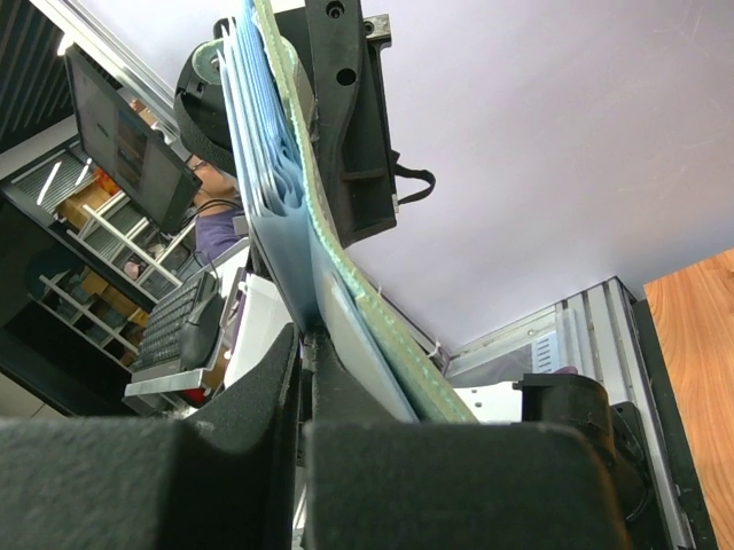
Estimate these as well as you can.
<question>At what distance from the camera does pixel (522, 25) appear in millimeters?</question>
<answer>Approximately 534 millimeters.</answer>
<question>Along the viewing direction, how far away is pixel (574, 267) in millimeters?</question>
<answer>Approximately 702 millimeters.</answer>
<question>Camera-to-pixel (383, 277) range in millimeters?</question>
<answer>Approximately 792 millimeters.</answer>
